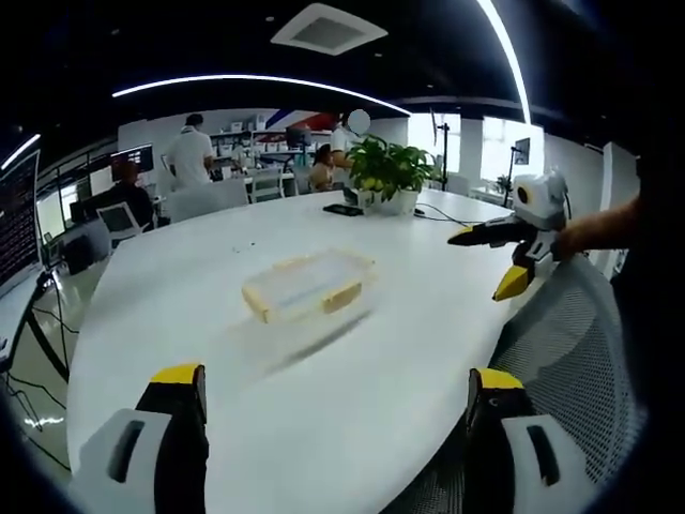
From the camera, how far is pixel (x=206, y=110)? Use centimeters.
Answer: 403.9
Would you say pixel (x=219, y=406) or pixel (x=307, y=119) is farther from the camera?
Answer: pixel (x=307, y=119)
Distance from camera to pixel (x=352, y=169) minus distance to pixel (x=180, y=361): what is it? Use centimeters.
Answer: 67.7
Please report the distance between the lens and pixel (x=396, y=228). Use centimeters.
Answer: 73.1
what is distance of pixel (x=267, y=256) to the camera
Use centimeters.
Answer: 51.8
